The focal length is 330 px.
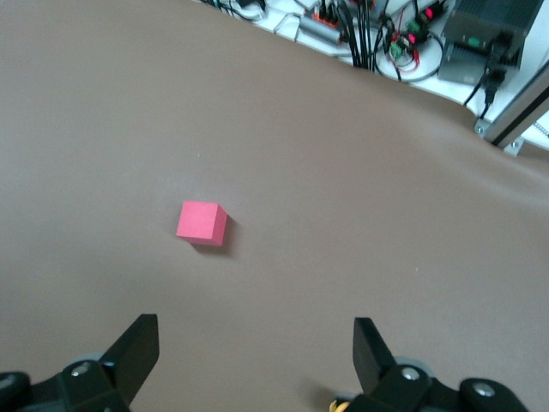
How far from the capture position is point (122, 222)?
0.606 m

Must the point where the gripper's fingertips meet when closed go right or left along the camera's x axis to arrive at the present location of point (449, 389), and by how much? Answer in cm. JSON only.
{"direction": "right", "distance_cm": 6.5}

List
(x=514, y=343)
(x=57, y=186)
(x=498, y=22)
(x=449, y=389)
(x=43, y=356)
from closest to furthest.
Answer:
(x=449, y=389)
(x=514, y=343)
(x=498, y=22)
(x=43, y=356)
(x=57, y=186)

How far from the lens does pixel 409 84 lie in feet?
2.029

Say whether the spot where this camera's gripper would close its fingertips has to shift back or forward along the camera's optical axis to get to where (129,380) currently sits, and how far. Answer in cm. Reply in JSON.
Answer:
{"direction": "back", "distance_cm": 4.2}

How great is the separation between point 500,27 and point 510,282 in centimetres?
39.4

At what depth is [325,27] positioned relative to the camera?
2.179 ft

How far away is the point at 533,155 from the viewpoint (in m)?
0.542

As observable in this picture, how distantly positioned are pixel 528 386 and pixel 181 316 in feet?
1.694

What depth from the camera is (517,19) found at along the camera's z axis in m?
0.509

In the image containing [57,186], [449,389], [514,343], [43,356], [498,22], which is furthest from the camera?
[57,186]

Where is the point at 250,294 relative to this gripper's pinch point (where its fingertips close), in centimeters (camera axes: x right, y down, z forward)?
(-3.2, 7.6, 37.6)

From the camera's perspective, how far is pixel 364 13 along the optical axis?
0.645 metres

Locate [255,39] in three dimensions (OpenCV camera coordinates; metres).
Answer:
(-0.046, -0.357, 0.696)

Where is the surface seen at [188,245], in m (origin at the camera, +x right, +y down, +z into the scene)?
(-0.154, 0.061, 0.578)

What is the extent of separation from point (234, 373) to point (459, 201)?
452mm

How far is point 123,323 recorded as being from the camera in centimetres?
55.1

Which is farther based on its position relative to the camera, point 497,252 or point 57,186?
point 57,186

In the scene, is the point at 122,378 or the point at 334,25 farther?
the point at 334,25

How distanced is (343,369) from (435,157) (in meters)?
0.378

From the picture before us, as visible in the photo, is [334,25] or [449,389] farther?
[334,25]

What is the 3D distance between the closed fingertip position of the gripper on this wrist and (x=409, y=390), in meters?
0.085

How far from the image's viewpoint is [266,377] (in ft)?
1.643

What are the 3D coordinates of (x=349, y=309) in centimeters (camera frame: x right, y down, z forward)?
(11.2, 15.5, 51.5)

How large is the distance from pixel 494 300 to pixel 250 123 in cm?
50.4

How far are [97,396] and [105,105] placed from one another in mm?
733

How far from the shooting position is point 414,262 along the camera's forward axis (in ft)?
1.721
